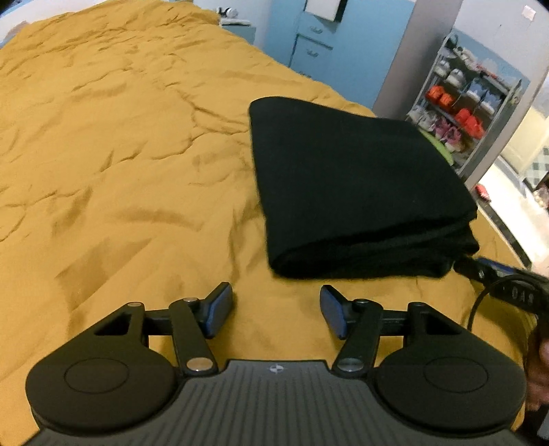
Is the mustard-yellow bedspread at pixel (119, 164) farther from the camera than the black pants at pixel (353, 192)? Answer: Yes
